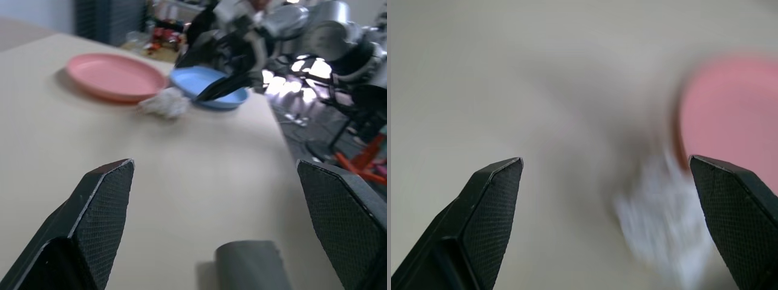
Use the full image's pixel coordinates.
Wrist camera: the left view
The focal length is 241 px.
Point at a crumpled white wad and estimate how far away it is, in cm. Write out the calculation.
Position in the image: (164, 102)
Edges: (157, 93), (172, 119)
Size in the image = √((172 - 157)² + (119 - 93)²) = 30 px
Actual size ≈ 5.3 cm
Distance = focal length · actual size / size in the image = 241 · 5.3 / 30 = 42.6 cm
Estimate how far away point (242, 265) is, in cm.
19.8
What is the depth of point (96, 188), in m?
0.069
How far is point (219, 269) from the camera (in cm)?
20.6
